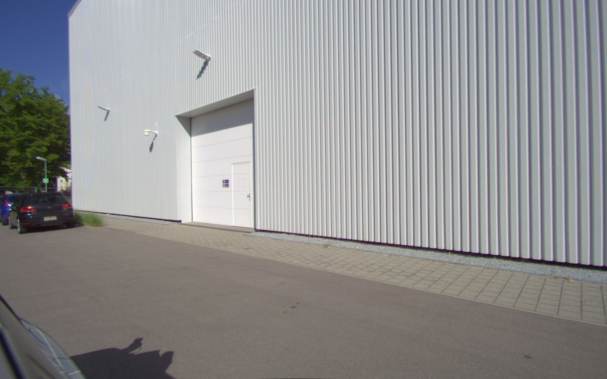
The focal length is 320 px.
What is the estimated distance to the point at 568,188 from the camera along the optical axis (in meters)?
4.83

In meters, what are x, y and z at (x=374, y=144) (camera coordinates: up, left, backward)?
(0.96, -1.69, -7.01)

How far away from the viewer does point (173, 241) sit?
886cm

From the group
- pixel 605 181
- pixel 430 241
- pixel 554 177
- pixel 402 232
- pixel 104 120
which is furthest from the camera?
pixel 104 120

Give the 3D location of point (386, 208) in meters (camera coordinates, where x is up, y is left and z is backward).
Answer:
(-0.43, -1.88, -6.80)

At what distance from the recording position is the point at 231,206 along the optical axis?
38.0ft

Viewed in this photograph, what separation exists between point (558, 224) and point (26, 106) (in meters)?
45.9

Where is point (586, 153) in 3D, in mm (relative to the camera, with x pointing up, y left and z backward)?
(500, -4288, -4706)

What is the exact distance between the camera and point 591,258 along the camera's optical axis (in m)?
4.64

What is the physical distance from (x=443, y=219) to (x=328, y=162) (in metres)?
2.95

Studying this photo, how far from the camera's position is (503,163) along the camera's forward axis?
5.40 meters

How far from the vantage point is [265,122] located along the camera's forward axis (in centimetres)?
935

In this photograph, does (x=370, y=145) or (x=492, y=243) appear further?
(x=370, y=145)

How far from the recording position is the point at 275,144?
910cm

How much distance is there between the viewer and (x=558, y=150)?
4.92 m

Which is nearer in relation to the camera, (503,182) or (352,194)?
(503,182)

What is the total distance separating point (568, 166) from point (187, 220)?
12360mm

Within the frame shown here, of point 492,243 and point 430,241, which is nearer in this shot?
point 492,243

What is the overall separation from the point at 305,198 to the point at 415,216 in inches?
115

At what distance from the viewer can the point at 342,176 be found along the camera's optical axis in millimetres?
7528

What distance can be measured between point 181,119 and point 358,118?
8760 millimetres

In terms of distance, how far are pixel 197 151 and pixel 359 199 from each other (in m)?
8.29

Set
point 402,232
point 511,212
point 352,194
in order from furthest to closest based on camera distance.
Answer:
point 352,194
point 402,232
point 511,212
